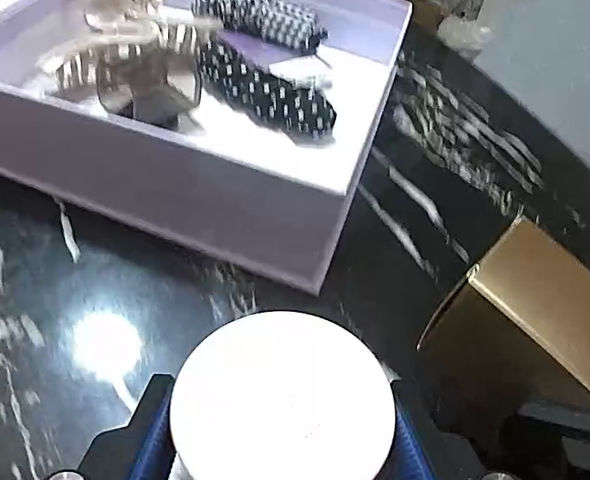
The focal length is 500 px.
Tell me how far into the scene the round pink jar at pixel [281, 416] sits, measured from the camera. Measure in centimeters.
10.3
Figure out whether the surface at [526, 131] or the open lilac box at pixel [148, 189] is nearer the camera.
open lilac box at pixel [148, 189]
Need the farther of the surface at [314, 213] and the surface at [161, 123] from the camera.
surface at [161, 123]
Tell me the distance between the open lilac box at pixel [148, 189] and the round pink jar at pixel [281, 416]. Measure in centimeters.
13.7
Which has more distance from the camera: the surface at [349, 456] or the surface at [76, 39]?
surface at [76, 39]
